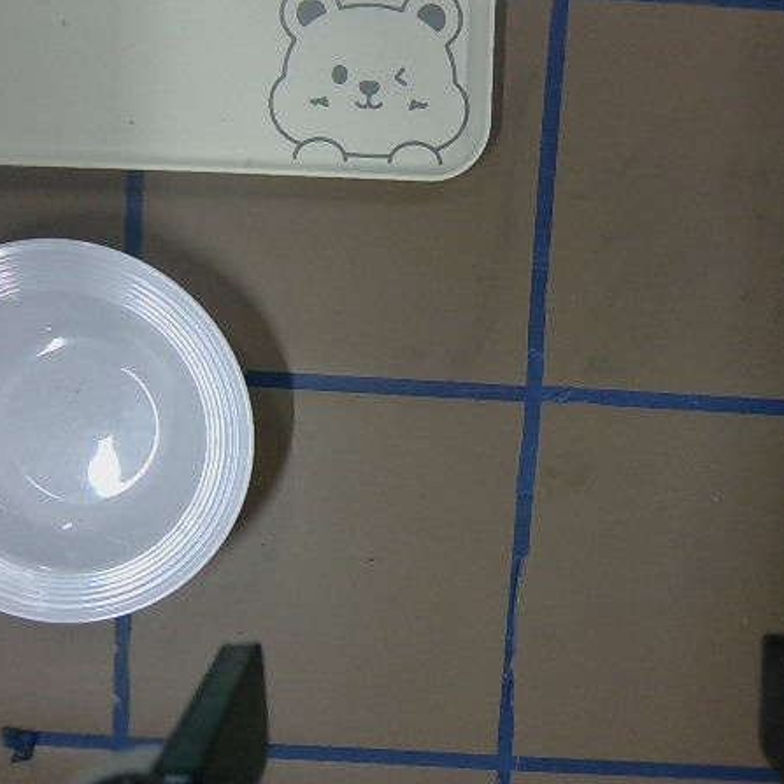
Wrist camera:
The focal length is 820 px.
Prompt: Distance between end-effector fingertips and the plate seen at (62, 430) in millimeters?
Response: 411 mm

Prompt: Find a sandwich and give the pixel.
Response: I can't spot any sandwich.

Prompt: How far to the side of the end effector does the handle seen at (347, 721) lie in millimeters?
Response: I can't answer that: there isn't a handle in the photo.

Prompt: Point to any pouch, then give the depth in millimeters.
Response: I can't find the pouch in this picture.

